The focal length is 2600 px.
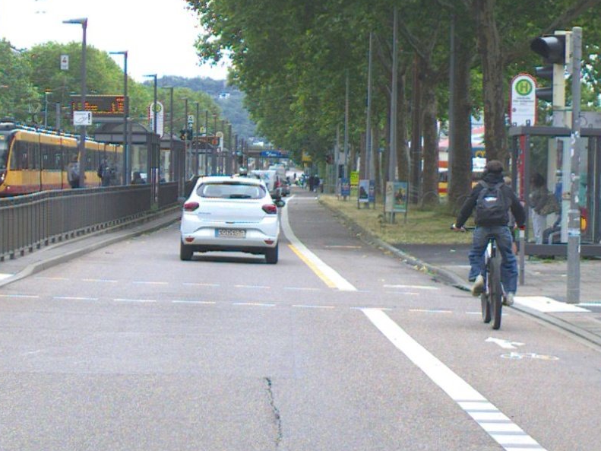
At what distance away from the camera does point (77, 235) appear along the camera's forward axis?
155 feet

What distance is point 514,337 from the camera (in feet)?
87.5

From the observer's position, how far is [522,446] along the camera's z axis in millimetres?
16132

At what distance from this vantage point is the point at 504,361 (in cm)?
2319
